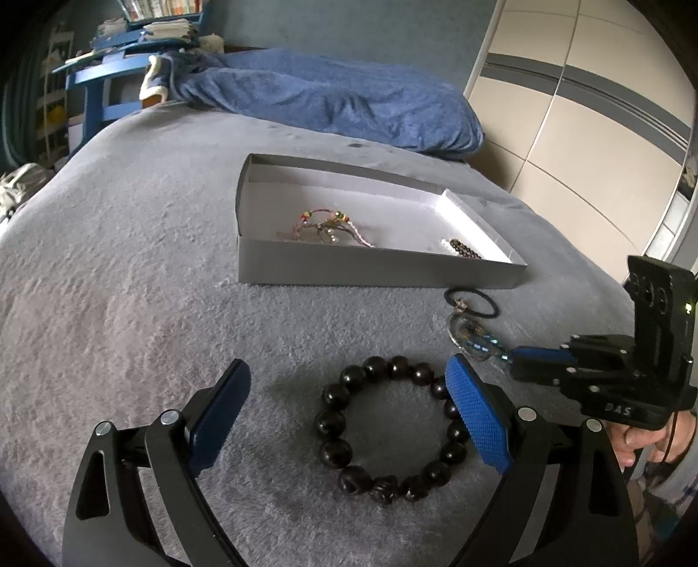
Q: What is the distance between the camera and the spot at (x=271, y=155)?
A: 28.0 centimeters
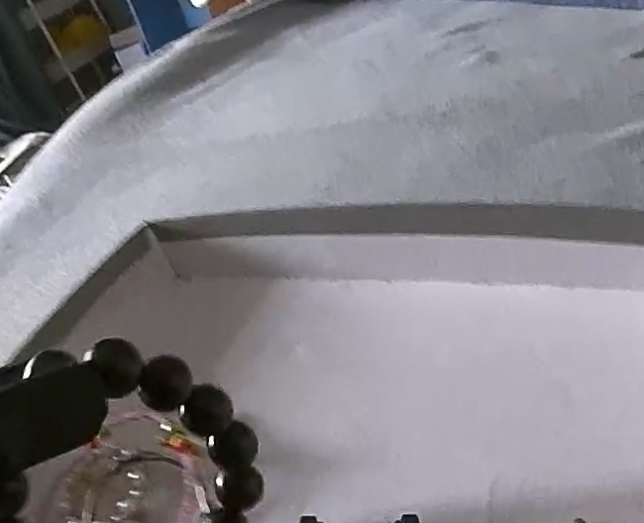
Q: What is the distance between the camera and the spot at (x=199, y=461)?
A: 20.2 centimeters
